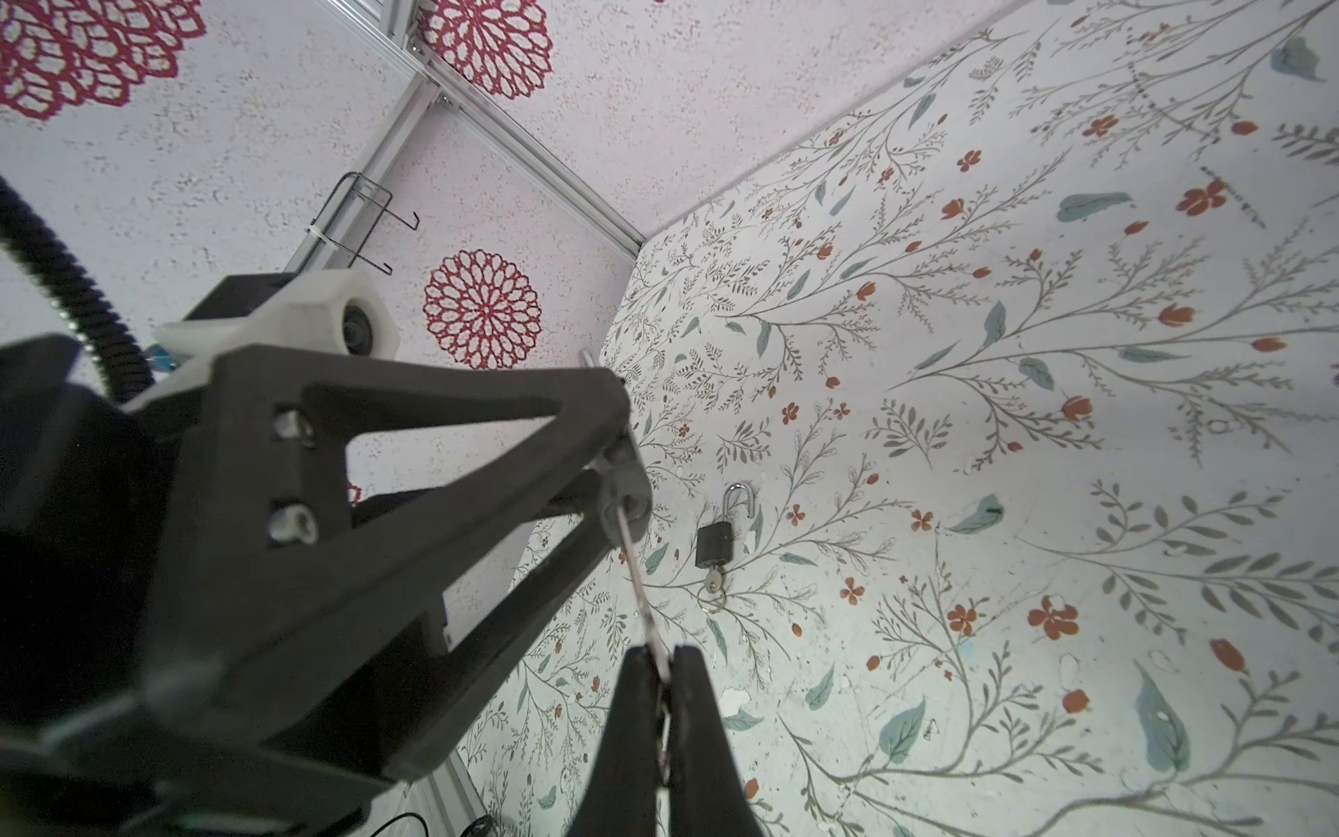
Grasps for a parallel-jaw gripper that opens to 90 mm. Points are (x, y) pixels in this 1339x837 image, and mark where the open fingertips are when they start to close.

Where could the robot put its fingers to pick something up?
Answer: [[684, 547], [757, 545]]

